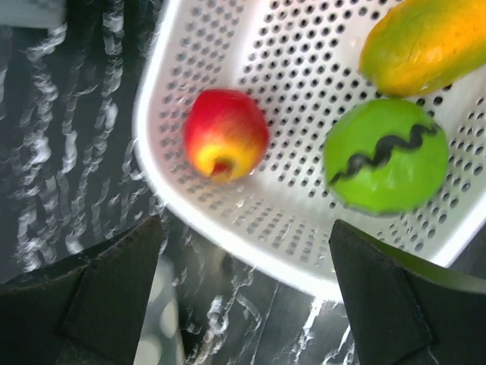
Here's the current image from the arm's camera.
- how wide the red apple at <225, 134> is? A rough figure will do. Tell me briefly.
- Approximately 68 millimeters.
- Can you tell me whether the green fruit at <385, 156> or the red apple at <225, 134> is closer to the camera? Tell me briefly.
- The green fruit sits closer.
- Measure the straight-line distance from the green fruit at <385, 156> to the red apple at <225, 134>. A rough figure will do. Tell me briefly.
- roughly 109 millimeters
